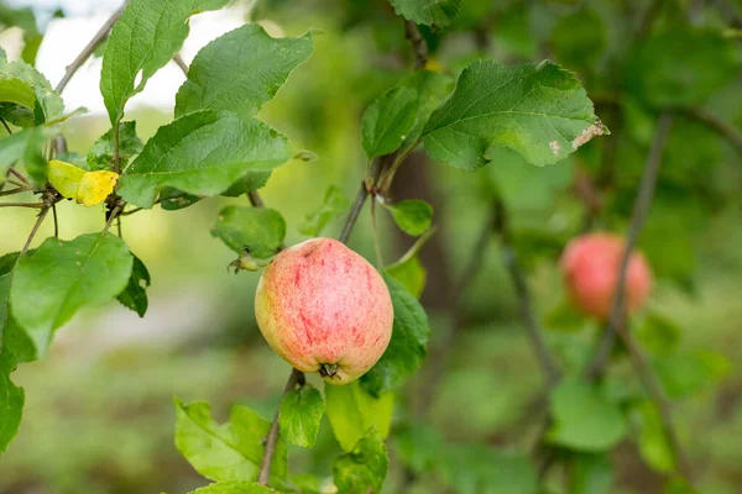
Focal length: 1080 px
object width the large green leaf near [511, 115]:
0.05 metres
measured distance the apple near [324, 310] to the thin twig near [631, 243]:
0.43 metres
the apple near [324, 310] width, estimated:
0.07 metres
